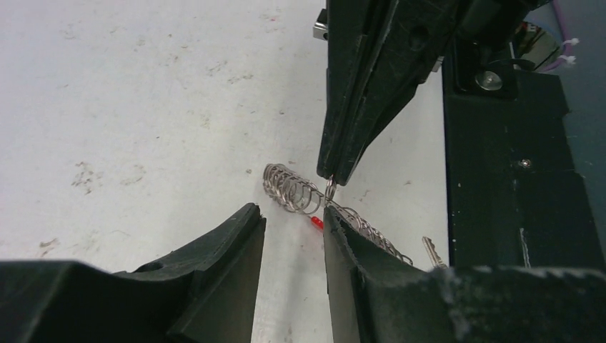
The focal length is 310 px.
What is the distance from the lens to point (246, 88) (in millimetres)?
351

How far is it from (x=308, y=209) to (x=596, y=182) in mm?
290

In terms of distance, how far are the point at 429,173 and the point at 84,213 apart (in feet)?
1.086

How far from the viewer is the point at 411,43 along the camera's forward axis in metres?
0.129

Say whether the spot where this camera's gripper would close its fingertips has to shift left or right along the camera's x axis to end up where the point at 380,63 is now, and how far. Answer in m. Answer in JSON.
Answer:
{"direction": "right", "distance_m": 0.040}

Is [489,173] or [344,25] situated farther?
[489,173]

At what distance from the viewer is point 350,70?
0.140 meters

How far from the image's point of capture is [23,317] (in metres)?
0.030

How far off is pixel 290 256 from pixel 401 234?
0.336 feet

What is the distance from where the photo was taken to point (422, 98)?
351 millimetres

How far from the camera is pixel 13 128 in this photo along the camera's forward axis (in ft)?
1.054

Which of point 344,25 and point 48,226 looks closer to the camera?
point 344,25

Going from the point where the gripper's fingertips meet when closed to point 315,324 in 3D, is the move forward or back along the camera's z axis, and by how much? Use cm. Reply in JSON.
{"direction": "forward", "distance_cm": 9.7}

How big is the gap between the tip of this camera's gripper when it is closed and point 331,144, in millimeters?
39

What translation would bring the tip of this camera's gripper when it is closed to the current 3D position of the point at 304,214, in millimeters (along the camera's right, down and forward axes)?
(8, 20, 137)

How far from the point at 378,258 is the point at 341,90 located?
0.288 ft

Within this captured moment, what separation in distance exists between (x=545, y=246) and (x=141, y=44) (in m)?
0.485

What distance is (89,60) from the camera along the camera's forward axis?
0.365 meters

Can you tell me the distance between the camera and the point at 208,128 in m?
0.326

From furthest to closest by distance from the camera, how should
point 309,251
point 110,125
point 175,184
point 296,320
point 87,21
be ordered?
point 87,21
point 110,125
point 175,184
point 309,251
point 296,320

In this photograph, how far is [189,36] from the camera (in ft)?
1.265

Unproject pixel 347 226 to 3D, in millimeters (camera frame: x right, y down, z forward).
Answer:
(16, 18, 108)

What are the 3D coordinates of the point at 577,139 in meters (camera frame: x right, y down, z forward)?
(0.295, -0.038, 0.327)

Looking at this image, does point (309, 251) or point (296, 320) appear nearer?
point (296, 320)

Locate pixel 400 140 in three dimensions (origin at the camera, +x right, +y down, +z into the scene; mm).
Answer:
(104, -37, 325)

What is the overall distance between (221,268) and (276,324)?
192mm

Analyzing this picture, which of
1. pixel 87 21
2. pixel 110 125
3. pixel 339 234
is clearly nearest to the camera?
pixel 339 234
